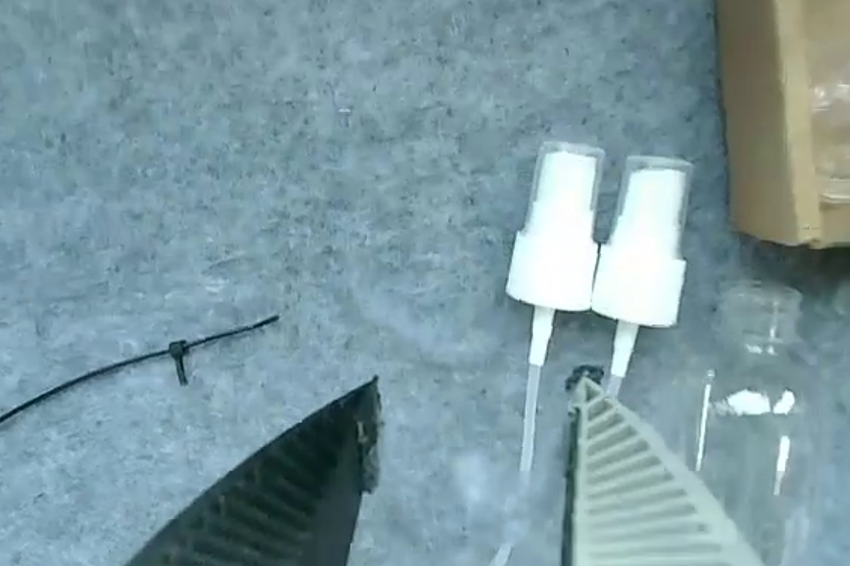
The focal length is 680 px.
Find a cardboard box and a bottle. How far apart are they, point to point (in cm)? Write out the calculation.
Cardboard box: at (799, 6), depth ≈ 13.7 cm
Bottle: at (752, 446), depth ≈ 19.7 cm
Gap in the image plane ≈ 10.3 cm
Depth gap = 19.7 - 13.7 = 6.0 cm
Straight-line distance = sqrt(gap in the image plane^2 + depth gap^2) = sqrt(10.3^2 + 6.0^2) = 11.9 cm
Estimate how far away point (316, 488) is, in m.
0.11
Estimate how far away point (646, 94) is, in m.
0.18
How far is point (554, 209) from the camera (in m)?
0.17
